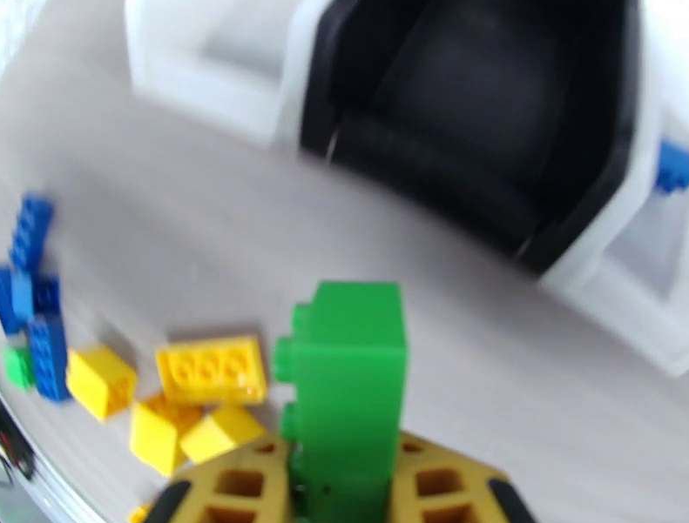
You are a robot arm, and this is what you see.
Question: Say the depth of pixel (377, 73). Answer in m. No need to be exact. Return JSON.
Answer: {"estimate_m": 0.16}

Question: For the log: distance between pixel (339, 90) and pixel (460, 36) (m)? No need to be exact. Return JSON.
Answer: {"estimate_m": 0.10}

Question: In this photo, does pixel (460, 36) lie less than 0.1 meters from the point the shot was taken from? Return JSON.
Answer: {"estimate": false}

